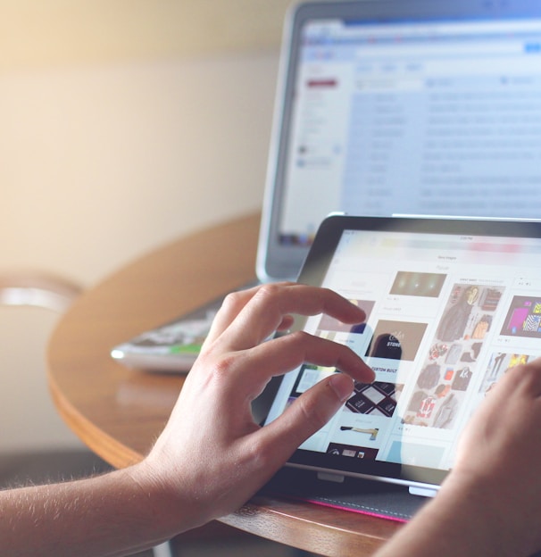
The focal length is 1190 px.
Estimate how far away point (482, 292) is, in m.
0.857
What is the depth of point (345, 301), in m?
0.896
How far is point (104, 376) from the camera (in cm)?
112.3
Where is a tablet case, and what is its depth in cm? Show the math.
Location: (345, 494)
Endpoints: (269, 482), (424, 503)
Size in pixels = √((424 - 269)² + (503 - 482)²) = 156 px
Real size ≈ 10.8 cm
Depth = focal length · real size / size in pixels = 1190 · 10.8 / 156 = 82.4 cm
